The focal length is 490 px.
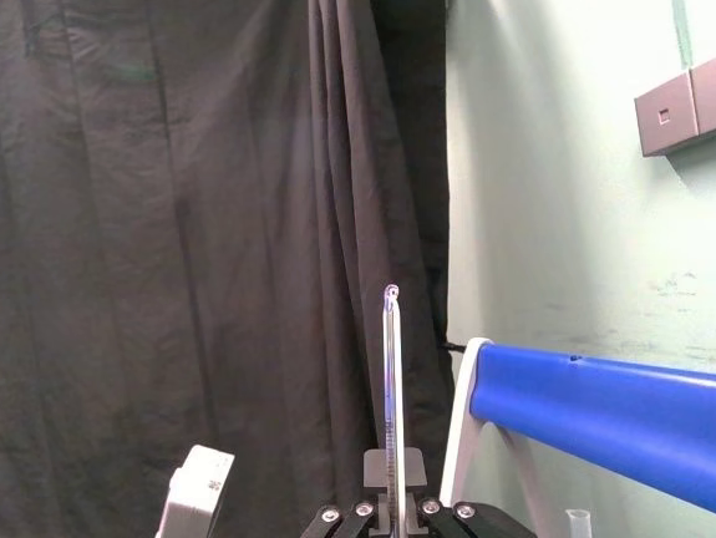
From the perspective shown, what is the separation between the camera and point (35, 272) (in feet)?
3.652

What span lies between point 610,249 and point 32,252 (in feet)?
3.936

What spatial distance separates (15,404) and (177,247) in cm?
50.4

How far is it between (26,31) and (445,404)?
1.240 metres

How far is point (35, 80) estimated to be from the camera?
1.137 meters

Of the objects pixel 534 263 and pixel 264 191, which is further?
pixel 264 191

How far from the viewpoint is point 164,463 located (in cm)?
110.7

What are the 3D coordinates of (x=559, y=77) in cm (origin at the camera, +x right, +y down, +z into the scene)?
(36.5, -34.6, 89.0)

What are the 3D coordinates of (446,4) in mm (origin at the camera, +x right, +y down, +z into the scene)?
(221, -661, 1240)

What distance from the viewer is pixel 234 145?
1.156 m

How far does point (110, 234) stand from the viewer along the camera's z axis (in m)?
1.128

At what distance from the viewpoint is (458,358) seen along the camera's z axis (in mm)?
1255

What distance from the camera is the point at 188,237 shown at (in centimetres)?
113.8

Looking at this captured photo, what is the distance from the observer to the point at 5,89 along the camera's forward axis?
1134 millimetres

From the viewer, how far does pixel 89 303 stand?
1.116m

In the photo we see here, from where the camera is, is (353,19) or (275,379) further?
(275,379)

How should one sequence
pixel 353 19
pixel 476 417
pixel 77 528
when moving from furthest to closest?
1. pixel 77 528
2. pixel 353 19
3. pixel 476 417

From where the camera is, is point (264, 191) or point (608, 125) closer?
point (608, 125)

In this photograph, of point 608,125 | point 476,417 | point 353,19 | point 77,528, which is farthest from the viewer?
point 77,528

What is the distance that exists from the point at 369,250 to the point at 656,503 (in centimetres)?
61.5

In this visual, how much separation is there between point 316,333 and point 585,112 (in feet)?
2.249

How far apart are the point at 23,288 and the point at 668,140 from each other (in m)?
1.278

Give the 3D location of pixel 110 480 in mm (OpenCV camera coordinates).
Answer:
(-564, 481, 1097)
